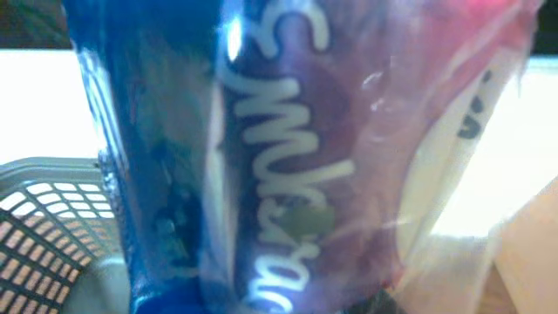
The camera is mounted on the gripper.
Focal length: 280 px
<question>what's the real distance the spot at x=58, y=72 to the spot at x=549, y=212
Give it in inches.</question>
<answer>About 30.4 in.</answer>
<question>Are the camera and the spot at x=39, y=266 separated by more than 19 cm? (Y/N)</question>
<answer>Y.</answer>
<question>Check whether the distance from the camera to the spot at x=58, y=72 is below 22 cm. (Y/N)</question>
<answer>N.</answer>
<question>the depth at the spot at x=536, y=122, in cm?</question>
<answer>About 39.3 cm.</answer>
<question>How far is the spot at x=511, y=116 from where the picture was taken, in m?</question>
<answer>About 0.391 m.</answer>
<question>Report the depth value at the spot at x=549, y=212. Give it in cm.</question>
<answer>About 45.4 cm.</answer>
